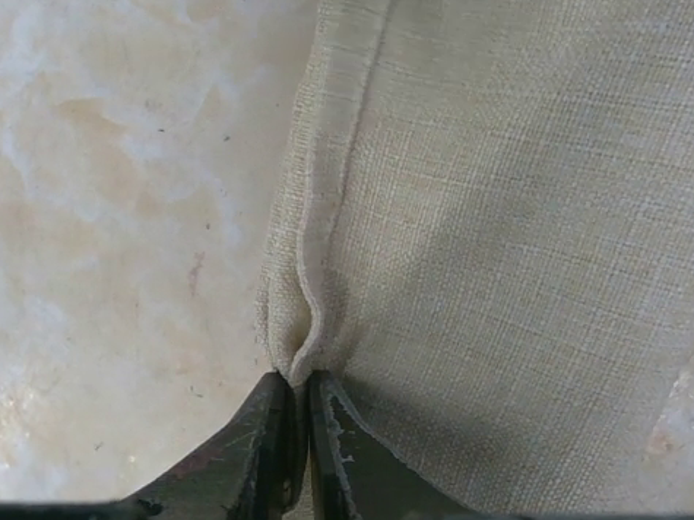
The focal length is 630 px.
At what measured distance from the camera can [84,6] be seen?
6.44 inches

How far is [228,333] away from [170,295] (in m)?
0.019

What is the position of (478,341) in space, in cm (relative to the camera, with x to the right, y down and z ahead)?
(2.8, 1.8, 13.8)

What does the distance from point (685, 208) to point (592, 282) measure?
0.022m

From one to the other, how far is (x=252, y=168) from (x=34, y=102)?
6.6 cm

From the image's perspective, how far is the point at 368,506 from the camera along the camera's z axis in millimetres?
74

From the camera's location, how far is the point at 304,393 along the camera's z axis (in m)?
0.144

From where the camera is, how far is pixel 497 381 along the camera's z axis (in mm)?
138

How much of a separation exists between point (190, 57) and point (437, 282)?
0.270 feet

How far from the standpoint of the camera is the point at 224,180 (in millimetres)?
158

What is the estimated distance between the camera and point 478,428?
0.461 feet

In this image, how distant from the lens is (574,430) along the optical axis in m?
0.135

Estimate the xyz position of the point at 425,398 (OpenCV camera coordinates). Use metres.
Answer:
(0.018, 0.031, 0.143)

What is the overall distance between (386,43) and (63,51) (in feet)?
0.285

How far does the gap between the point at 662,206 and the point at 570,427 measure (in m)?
0.049

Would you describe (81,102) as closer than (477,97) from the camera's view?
No

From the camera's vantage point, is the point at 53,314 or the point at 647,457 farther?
the point at 53,314

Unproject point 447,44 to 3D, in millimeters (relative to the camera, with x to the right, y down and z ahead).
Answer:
(21, -46, 138)

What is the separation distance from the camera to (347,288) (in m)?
0.145

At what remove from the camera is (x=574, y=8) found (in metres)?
0.128

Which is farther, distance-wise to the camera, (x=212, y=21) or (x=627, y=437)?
(x=212, y=21)
